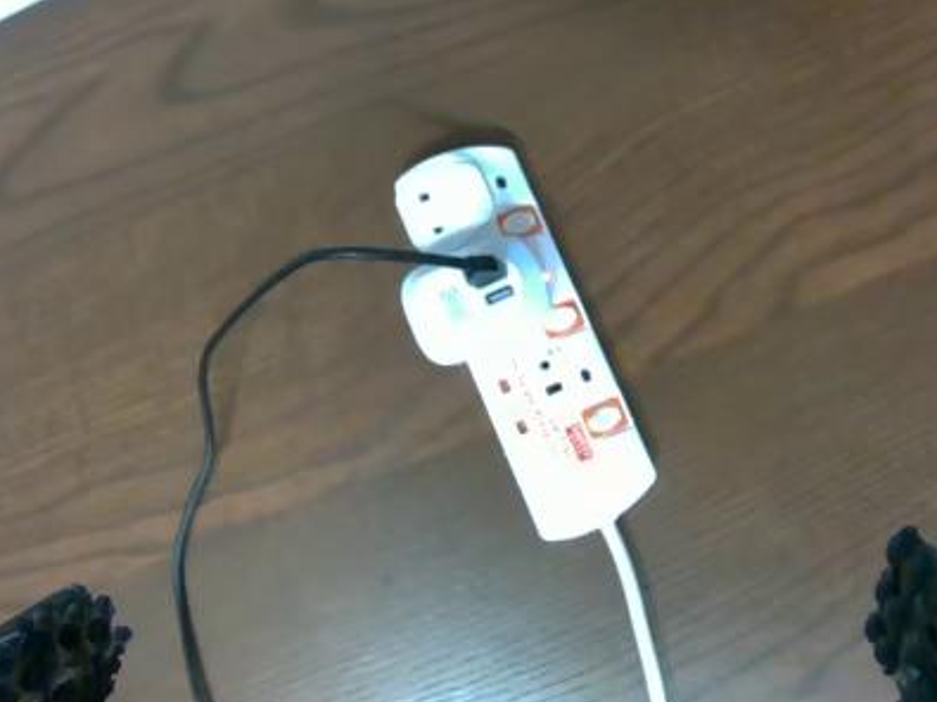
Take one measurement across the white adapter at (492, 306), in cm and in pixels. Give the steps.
Physical size ≈ 20.7 cm
Edges: (426, 159), (593, 529)
Apparent size = √((593 − 426)² + (529 − 159)²) = 406 px
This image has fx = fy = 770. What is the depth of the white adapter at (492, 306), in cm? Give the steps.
Depth = focal length × physical size ÷ apparent size = 770 × 20.7 ÷ 406 = 39.3 cm
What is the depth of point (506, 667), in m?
0.41
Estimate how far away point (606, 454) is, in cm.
38.2
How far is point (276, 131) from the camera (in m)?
0.45
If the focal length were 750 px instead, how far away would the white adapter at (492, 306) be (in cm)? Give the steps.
Depth = focal length × physical size ÷ apparent size = 750 × 20.7 ÷ 406 = 38.2 cm
